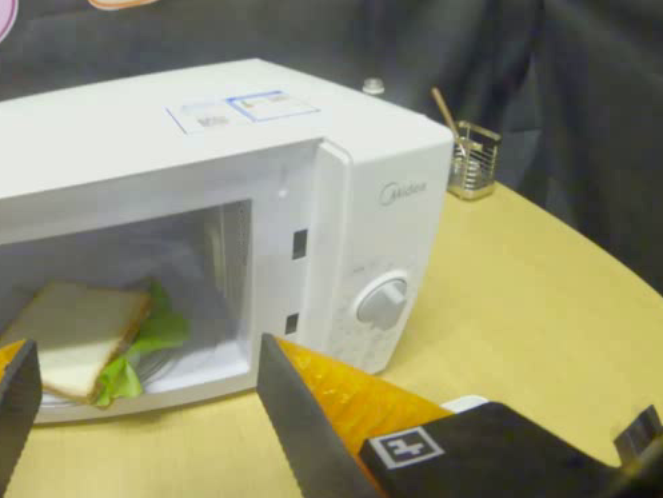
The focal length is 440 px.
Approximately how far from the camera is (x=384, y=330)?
32.5 cm

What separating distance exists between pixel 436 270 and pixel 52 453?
46.3 cm

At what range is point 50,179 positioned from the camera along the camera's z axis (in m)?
0.17

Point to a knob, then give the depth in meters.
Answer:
(382,302), 0.292 meters

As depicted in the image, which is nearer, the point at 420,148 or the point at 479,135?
the point at 420,148

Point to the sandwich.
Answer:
(76, 335)

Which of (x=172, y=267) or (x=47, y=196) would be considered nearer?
(x=47, y=196)

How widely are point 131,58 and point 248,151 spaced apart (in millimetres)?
426

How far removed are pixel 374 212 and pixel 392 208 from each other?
0.53 inches

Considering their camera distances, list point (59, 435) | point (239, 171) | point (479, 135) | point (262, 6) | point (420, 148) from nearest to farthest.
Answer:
point (239, 171) < point (420, 148) < point (59, 435) < point (262, 6) < point (479, 135)

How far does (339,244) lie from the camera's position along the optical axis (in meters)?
0.25

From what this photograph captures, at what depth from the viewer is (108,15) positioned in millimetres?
429

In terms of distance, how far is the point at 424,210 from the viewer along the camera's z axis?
0.874 feet

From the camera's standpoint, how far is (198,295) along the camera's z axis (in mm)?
385

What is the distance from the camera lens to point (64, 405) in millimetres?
265

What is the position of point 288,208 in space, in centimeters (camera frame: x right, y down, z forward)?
(-2.4, -2.5, 24.0)

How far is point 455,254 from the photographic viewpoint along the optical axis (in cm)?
56.8

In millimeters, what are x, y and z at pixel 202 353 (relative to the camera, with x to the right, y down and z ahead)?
(-99, 100, 337)

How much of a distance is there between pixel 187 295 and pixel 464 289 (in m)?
0.33
